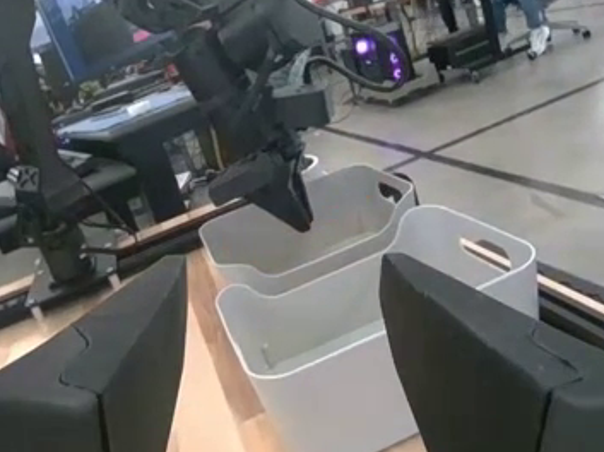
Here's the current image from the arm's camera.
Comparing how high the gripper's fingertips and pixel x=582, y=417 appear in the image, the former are higher.
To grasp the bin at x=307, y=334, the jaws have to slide right.
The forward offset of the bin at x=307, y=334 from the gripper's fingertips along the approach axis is 0.285 m.
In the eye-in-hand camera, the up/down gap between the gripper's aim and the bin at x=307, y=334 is 0.225 m down.
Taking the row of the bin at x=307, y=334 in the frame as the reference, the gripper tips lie above it.
